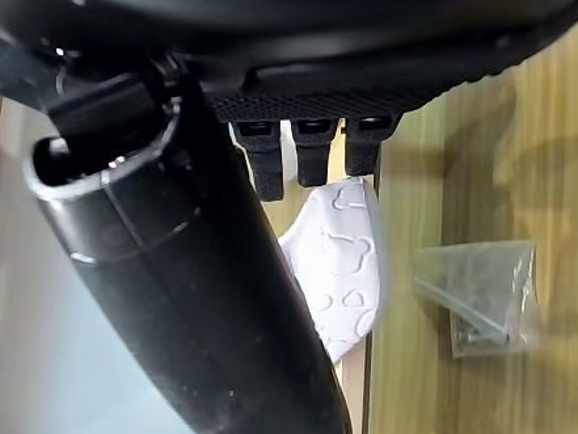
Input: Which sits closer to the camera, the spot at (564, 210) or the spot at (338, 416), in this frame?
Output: The spot at (338, 416).
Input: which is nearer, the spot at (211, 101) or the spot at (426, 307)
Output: That's the spot at (211, 101).
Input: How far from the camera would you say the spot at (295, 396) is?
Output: The spot at (295, 396) sits about 8.0 cm away.
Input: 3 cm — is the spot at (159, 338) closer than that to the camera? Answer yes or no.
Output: No
